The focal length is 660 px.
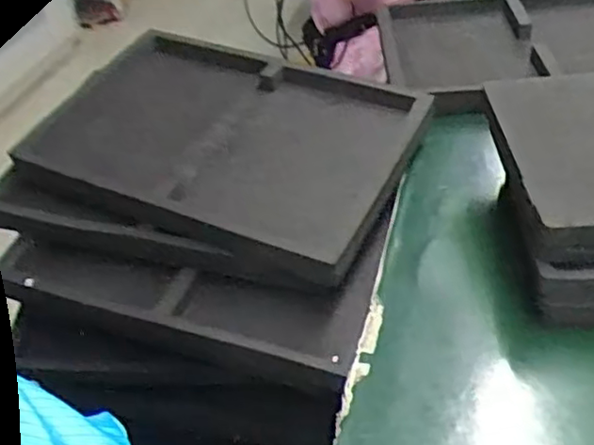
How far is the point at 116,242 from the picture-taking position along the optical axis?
0.770 m

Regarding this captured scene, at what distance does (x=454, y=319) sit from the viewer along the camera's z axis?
2.001ft

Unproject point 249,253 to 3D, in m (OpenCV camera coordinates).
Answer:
(-0.050, 0.033, 0.695)

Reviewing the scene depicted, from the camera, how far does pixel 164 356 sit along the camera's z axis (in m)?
0.784

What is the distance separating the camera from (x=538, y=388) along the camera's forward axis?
0.541 m

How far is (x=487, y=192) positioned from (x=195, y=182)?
34.4 centimetres

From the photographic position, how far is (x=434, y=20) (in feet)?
3.672

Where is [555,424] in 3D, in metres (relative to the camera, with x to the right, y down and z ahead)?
(0.203, 0.158, 0.512)

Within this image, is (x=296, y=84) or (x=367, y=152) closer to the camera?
(x=367, y=152)

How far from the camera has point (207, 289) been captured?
0.735 metres

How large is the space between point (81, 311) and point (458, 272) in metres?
0.426

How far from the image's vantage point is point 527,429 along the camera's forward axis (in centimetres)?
51.2

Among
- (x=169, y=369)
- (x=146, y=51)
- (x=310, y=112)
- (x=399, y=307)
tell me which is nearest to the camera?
(x=399, y=307)

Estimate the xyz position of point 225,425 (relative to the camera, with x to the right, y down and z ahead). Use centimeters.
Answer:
(-9.7, 27.5, 89.1)

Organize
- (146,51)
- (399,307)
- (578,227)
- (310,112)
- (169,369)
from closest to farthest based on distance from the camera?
(578,227) → (399,307) → (169,369) → (310,112) → (146,51)

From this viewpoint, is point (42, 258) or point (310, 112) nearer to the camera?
point (42, 258)

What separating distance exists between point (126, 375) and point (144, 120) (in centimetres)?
34.1

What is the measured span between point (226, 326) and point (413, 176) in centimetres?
27.7

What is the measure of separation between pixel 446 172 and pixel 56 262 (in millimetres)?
475

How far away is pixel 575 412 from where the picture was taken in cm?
51.7

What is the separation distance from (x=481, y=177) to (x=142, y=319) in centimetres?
42.4

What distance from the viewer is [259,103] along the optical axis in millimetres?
916

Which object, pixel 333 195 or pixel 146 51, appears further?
pixel 146 51
